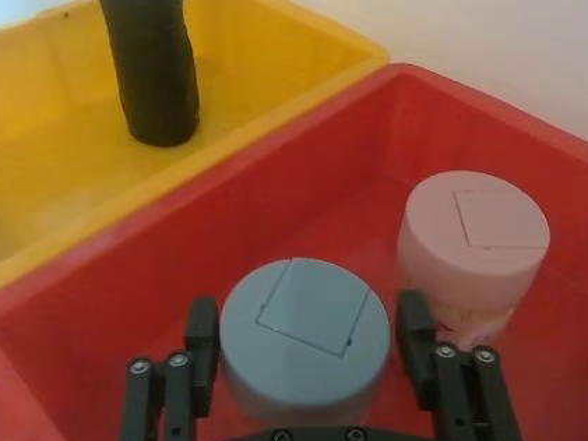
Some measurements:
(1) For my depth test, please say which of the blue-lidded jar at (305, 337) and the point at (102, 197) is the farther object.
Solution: The point at (102, 197).
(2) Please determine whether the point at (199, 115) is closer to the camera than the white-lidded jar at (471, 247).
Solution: No.
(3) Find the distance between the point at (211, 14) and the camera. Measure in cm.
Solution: 38.3 cm.
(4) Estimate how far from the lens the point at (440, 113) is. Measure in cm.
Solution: 28.1 cm.
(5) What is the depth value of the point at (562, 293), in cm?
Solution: 26.8 cm.
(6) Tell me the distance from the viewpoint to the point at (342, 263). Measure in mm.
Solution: 288 mm.
